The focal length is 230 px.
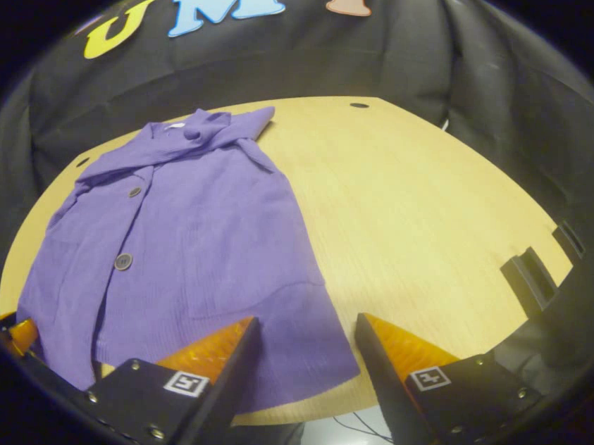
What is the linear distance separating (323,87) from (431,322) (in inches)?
27.67

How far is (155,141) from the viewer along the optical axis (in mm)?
322

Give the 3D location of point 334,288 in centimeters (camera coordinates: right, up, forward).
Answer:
(2.7, -5.5, 15.7)

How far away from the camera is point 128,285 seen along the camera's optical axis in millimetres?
145

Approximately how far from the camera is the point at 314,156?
297mm

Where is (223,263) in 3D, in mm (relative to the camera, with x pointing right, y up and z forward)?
(-57, -35, 164)

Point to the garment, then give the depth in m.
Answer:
(192, 245), 0.176 m

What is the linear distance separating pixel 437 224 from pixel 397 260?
0.246 feet

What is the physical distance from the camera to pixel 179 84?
46.9 centimetres

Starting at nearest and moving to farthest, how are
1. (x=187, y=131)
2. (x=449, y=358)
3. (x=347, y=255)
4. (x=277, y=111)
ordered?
(x=449, y=358), (x=347, y=255), (x=187, y=131), (x=277, y=111)

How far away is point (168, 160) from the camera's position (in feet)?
0.939

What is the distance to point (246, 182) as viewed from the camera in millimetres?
238

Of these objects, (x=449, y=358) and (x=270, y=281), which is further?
(x=270, y=281)

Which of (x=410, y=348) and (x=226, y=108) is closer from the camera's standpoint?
(x=410, y=348)

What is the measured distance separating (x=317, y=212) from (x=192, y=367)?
0.179 metres

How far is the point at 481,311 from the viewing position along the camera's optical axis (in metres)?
0.126

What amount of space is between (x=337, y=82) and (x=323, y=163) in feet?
1.604

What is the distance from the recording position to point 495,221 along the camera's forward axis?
0.647 feet
